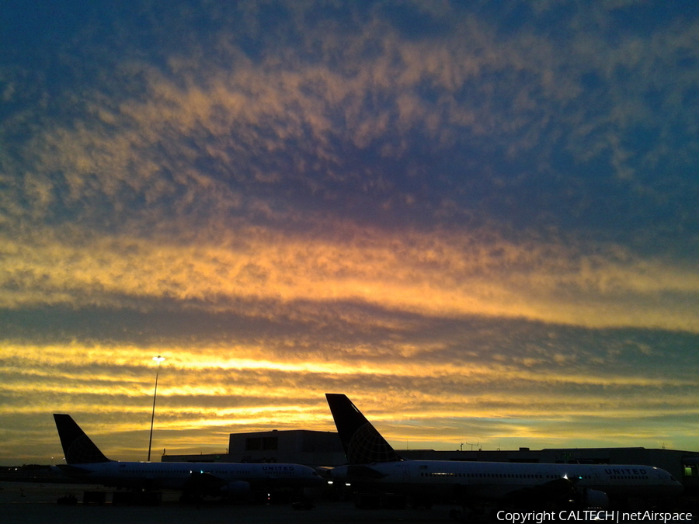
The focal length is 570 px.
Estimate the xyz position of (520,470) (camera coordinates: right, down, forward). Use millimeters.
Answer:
(15094, 18345, 50656)

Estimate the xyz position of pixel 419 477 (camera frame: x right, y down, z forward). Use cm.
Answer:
(566, 1731, 4625)

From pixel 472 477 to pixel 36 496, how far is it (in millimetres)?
60219

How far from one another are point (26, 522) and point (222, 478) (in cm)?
2861

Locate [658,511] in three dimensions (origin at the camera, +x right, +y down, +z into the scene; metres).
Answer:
(29.54, 23.93, 55.00)

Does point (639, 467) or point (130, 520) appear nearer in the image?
point (130, 520)

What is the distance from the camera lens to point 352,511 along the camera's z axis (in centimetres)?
5372

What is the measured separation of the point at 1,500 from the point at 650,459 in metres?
81.3

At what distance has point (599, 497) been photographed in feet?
158

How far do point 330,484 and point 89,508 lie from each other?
30.8 metres

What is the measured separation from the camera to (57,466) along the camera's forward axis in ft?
202

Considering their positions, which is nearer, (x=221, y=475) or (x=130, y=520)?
(x=130, y=520)

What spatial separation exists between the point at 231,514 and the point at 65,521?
44.0 ft

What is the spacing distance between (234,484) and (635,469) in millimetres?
40775

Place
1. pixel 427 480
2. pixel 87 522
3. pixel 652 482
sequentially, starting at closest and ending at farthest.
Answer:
pixel 87 522 → pixel 427 480 → pixel 652 482

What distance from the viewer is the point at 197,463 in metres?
66.8

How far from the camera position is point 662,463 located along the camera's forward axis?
261 feet

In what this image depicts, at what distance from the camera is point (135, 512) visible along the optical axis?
46375mm

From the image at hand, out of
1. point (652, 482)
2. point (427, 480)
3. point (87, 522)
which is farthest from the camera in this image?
point (652, 482)

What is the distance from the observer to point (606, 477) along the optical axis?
54281 mm

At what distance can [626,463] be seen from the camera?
259 feet

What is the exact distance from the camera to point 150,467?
62500mm

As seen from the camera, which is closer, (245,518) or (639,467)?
(245,518)
